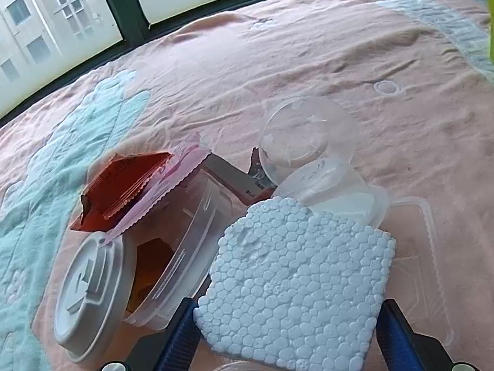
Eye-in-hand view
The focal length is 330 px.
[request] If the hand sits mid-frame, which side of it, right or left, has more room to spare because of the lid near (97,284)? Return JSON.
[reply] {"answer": "right"}
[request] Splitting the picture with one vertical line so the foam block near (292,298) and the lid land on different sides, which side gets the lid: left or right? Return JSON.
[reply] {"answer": "left"}
